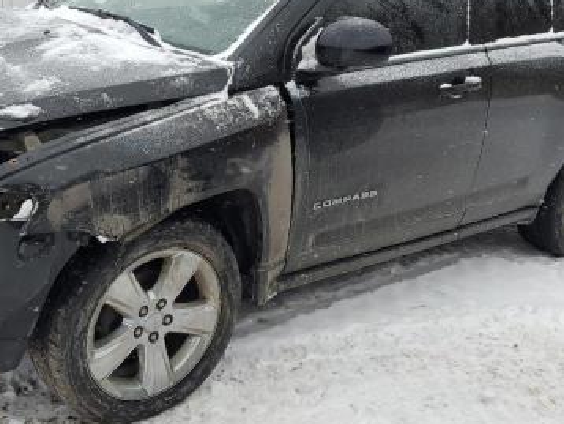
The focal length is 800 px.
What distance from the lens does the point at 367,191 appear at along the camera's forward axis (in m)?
3.33

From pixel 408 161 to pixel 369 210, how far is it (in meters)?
0.27

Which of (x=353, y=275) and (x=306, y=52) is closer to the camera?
(x=306, y=52)

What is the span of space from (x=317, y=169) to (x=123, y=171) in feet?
2.97

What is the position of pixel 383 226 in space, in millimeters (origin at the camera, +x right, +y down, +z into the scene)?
(435, 60, 3513)

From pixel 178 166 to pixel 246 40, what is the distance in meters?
0.64

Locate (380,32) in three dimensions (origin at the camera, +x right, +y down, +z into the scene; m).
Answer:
(0.36, -0.66, 2.95)

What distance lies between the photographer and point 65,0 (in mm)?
3706

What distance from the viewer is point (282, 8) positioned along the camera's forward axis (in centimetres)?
302

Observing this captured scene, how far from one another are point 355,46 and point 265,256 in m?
0.84

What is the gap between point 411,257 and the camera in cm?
448

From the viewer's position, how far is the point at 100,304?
8.47 ft

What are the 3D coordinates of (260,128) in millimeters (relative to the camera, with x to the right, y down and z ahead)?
(-76, -297, 2832)

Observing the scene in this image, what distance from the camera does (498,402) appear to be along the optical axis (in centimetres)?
322

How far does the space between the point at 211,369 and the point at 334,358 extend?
60 cm

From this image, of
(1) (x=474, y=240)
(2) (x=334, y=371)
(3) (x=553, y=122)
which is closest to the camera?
(2) (x=334, y=371)

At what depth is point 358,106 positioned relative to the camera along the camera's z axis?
10.4ft

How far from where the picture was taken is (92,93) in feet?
8.25

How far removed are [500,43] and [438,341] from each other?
55.1 inches

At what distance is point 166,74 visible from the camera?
2714 mm

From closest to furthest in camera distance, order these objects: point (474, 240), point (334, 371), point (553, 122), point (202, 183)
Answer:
point (202, 183) < point (334, 371) < point (553, 122) < point (474, 240)

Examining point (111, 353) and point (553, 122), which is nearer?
point (111, 353)
